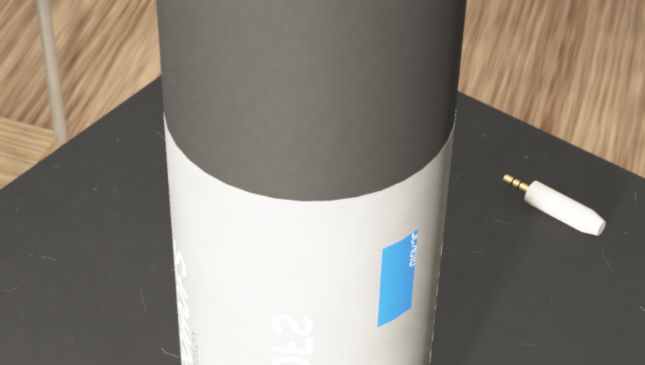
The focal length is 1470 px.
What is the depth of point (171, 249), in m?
0.614
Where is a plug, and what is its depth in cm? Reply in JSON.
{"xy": [559, 206], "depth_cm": 62.5}
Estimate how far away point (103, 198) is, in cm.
63.7
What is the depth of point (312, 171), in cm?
40.2
